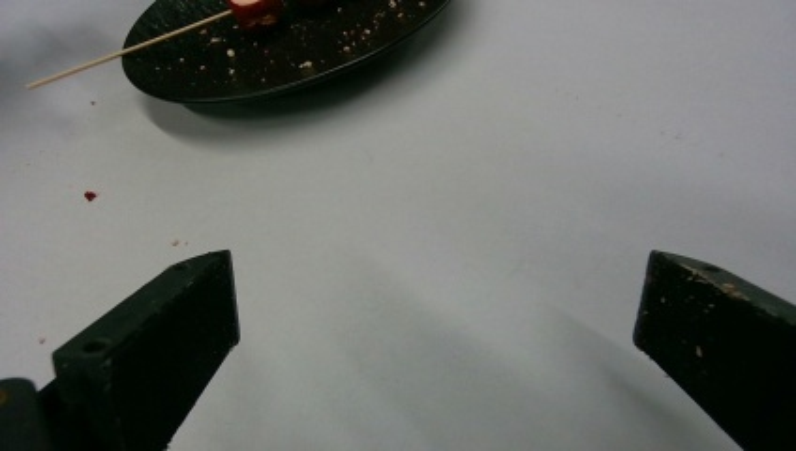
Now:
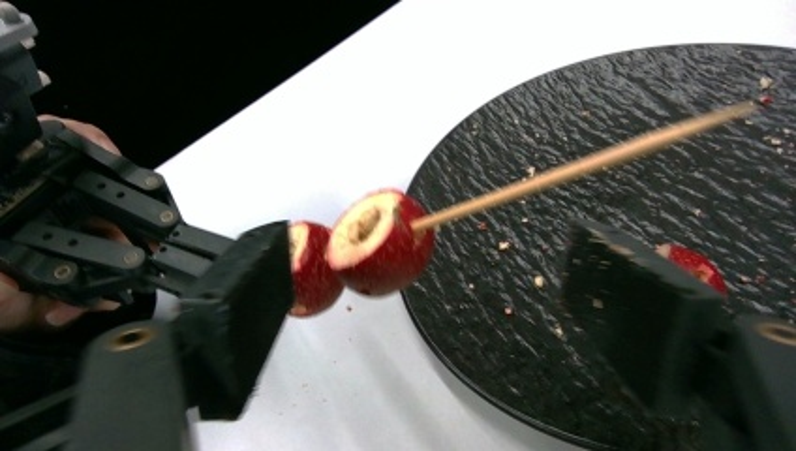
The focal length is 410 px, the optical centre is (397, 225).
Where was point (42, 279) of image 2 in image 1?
out of view
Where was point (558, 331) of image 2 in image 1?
[229, 70]
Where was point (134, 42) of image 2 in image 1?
out of view
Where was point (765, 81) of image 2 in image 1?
out of view
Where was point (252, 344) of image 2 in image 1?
on the gripper
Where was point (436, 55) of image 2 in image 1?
out of view
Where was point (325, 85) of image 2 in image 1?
out of view
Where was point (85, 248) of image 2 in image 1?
out of view
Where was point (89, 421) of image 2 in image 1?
on the gripper
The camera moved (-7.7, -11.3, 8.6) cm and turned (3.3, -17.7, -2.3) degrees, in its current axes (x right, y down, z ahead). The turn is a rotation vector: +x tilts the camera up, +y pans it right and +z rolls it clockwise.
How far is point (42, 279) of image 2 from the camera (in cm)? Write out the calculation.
In image 1: out of view, so can't triangulate
Depth by eye: about 14.7 cm
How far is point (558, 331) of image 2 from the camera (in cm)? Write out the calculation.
In image 1: (229, 70)
Lens distortion: small
With the camera's turn undone = (229, 70) rotated by (-3.3, 17.7, 2.3) degrees = (371, 103)
Shift in y = 103 - 331 = -228 px
Pixels from centre = 103 - 225 = -122 px
Depth = (focal length * move down - pixels from centre * move ahead) / shift = (410 * (-11.3) - (-122) * 8.6) / (-228) = (-4633 - (-1049.2)) / (-228) = -3583.8 / (-228) = 15.7 cm
